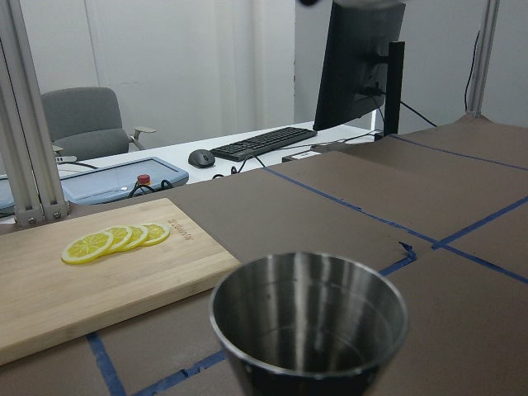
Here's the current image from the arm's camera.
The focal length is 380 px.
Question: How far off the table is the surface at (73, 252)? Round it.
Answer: Its height is 2 cm.

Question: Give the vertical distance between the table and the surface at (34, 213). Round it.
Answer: It's 2 cm up.

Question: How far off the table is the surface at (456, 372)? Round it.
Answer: Its height is 0 cm.

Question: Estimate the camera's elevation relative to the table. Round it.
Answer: It's 24 cm up.

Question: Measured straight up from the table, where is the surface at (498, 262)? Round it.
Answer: It's 0 cm up.

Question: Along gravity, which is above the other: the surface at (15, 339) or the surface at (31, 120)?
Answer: It's the surface at (31, 120).

